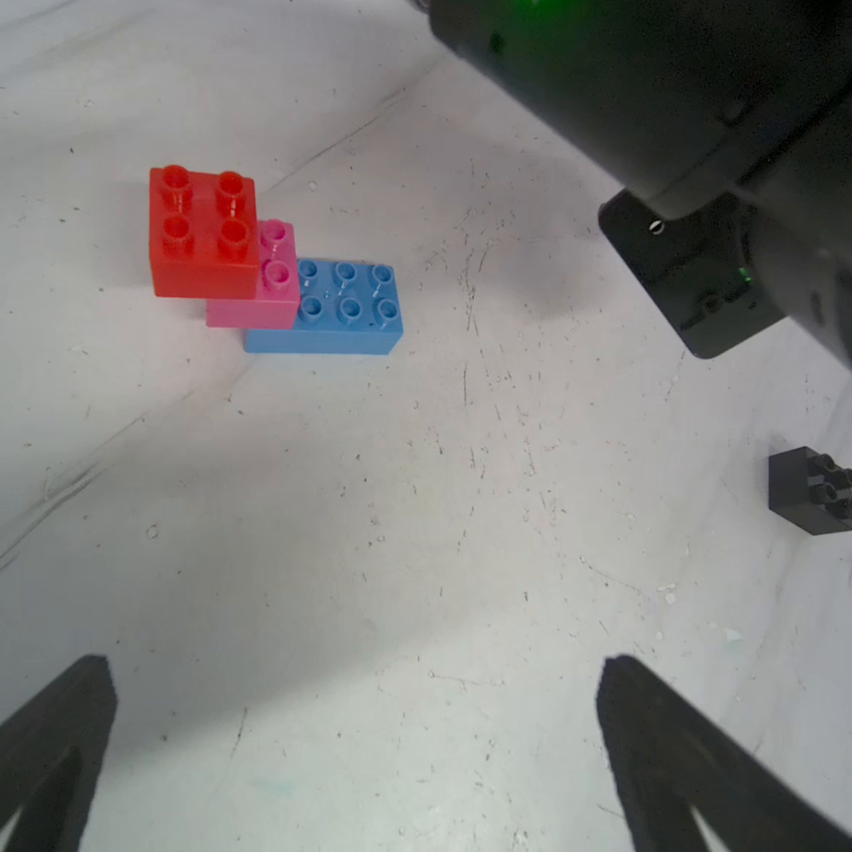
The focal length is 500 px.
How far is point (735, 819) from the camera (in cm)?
6.4
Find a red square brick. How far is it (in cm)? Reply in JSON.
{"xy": [204, 233], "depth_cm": 15.0}
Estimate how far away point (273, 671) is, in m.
0.168
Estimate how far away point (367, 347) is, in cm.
21.3
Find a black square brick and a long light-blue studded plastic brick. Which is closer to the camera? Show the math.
Black square brick: pixel (811, 488), depth: about 25.2 cm
Long light-blue studded plastic brick: pixel (341, 305), depth: about 19.7 cm
Depths: 19.7 < 25.2
Answer: long light-blue studded plastic brick
